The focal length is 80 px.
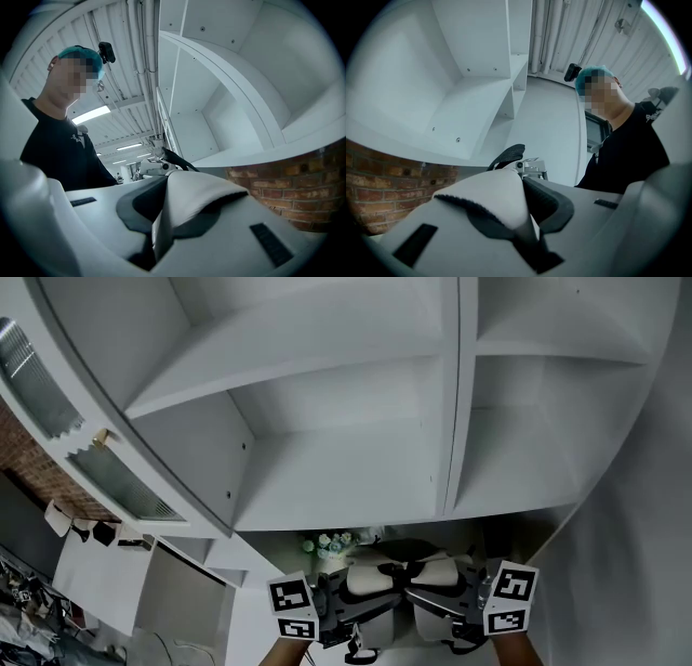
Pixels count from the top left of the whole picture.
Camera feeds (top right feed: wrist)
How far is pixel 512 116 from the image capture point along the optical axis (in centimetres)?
51.2

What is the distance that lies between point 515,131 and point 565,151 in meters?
0.597

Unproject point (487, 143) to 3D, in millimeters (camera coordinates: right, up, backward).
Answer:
(-194, -34, -479)

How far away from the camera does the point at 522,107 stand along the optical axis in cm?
100.4

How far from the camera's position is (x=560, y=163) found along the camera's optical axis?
77.9 cm

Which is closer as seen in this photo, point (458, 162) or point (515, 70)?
point (458, 162)

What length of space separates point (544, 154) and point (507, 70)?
76.6 cm

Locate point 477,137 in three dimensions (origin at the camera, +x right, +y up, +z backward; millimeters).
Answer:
(-104, 2, -192)

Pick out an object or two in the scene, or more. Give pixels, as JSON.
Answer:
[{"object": "black padded strap", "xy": [550, 204]}, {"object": "brick wall", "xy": [394, 184]}]

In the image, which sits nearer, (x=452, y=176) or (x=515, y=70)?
(x=515, y=70)

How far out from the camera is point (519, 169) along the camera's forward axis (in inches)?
8.60

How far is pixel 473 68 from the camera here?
244 mm

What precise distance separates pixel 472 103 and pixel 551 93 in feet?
4.049

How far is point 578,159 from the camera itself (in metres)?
0.785

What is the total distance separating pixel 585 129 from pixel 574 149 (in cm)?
35.3

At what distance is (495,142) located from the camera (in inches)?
19.11

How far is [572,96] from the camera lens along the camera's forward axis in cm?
111.5

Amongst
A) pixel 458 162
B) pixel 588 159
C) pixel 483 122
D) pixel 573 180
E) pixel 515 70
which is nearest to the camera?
pixel 458 162
